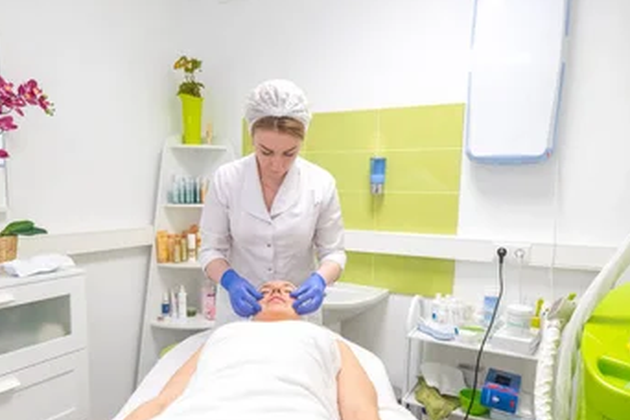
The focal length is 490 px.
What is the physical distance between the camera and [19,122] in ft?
6.33

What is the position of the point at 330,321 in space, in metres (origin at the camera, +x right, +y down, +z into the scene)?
(0.07, 0.52, 2.21)

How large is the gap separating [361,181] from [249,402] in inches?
65.0

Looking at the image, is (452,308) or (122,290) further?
(122,290)

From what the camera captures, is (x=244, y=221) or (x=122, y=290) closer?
(x=244, y=221)

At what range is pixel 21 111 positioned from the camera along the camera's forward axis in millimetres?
1792

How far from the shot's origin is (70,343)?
1.65 metres

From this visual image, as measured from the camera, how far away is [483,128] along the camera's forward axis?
2.09 m

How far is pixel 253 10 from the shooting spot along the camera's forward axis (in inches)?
105

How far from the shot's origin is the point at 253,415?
815 millimetres

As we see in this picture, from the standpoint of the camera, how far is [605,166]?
1964 mm

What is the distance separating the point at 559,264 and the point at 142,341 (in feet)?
6.52

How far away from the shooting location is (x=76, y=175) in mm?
2162

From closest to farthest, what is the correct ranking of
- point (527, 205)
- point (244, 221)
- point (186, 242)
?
point (244, 221)
point (527, 205)
point (186, 242)

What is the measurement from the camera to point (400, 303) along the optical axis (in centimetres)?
231

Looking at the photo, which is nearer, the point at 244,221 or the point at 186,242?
the point at 244,221

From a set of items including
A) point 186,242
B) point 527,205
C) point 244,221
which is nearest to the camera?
point 244,221

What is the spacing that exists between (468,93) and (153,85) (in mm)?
1561

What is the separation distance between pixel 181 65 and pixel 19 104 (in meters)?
0.99

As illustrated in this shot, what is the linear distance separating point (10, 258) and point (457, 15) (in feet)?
6.65

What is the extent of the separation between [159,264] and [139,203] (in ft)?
1.08

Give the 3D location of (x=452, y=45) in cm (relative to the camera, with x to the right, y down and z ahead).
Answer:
(58, -69, 222)

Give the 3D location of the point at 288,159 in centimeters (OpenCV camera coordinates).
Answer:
(-9, -16, 165)
